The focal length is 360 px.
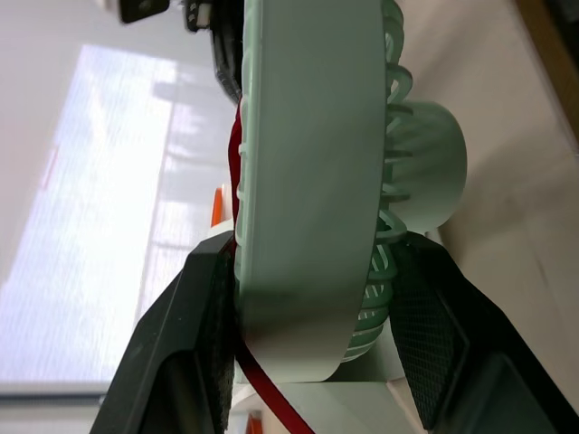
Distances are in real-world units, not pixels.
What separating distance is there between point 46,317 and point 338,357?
3.455 feet

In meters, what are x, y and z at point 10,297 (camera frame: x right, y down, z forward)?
(-0.710, 0.214, 0.886)

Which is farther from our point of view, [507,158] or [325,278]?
[507,158]

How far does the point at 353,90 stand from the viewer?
60mm

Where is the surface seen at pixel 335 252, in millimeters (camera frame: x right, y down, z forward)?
(8, 7, 62)

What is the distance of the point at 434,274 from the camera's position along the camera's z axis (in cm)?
6.8

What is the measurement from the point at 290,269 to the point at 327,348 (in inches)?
0.92

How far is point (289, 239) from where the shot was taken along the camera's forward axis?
61 mm

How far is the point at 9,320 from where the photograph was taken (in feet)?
2.847

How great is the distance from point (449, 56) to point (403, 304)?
0.685 feet

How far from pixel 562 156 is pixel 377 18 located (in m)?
0.128

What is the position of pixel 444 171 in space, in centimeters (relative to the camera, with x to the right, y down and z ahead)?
(5.0, -1.4, 11.6)

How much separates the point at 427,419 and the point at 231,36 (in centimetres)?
22.1

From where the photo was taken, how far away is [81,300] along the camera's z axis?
0.920m

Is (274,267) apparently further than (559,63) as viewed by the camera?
No

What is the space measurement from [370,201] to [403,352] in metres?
0.040

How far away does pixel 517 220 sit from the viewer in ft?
0.530

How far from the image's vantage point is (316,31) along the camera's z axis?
0.059 meters

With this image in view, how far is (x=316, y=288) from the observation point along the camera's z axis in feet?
0.212

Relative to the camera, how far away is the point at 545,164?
15.1 cm

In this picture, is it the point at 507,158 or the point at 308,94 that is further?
the point at 507,158
